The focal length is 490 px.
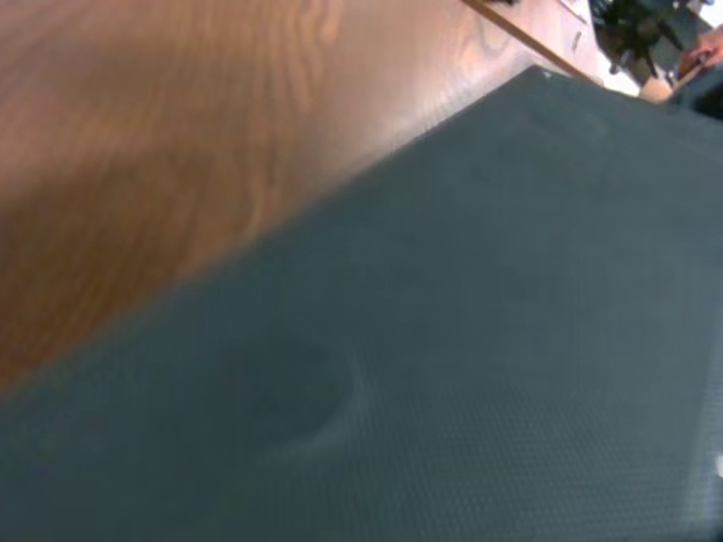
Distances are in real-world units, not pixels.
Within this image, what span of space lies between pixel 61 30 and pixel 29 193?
0.146 meters

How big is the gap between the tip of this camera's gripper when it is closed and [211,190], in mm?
292

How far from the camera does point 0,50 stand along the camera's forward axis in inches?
12.53

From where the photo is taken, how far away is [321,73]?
1.558 feet

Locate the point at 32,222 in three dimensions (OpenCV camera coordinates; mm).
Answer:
(-195, -29, 280)

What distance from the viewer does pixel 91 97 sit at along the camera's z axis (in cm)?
33.7

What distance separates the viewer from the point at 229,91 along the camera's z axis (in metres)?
0.405

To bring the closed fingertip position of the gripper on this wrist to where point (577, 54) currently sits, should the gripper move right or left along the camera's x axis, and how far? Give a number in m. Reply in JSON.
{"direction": "right", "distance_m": 0.366}

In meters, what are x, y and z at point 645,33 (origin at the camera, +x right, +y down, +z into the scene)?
(1.724, -1.444, 3.002)

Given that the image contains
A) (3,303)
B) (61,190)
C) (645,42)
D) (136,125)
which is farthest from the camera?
(645,42)

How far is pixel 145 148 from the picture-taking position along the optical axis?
0.340 meters

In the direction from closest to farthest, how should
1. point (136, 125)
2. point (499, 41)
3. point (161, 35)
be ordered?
point (136, 125)
point (161, 35)
point (499, 41)

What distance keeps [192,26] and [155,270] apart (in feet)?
0.787

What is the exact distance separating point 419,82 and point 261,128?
0.758ft

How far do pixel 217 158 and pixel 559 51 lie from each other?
66.1 cm

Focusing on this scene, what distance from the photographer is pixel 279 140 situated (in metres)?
0.407

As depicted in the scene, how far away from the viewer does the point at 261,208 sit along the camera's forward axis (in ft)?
1.202

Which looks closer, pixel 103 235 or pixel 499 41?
pixel 103 235

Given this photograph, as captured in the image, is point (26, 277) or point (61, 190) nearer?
point (26, 277)

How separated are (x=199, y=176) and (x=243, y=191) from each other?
3.3 centimetres

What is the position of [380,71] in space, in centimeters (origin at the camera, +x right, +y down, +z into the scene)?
(2.0, -21.4, 52.4)

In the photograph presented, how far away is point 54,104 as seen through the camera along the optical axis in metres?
0.321

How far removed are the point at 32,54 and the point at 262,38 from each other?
19.8cm

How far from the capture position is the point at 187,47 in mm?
403

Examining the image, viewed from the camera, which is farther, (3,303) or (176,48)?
(176,48)

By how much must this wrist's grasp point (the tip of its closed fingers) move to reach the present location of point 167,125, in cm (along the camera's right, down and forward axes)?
(-14.0, -14.2, 26.3)
